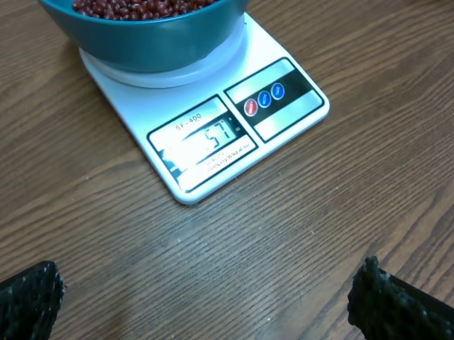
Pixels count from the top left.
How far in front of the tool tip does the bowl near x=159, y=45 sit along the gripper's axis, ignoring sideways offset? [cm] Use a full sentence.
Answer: In the pointing direction, the distance still to close between the jaws and the bowl near x=159, y=45 is 13 centimeters.
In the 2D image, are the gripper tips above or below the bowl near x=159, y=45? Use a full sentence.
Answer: The gripper tips appear below the bowl near x=159, y=45 in the 2D image.
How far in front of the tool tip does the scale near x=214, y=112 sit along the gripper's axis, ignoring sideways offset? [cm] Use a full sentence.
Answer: In the pointing direction, the distance still to close between the jaws and the scale near x=214, y=112 is 17 centimeters.
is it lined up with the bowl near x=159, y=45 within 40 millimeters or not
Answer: No
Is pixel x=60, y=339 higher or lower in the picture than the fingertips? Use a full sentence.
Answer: In the picture, pixel x=60, y=339 appears lower than the fingertips.
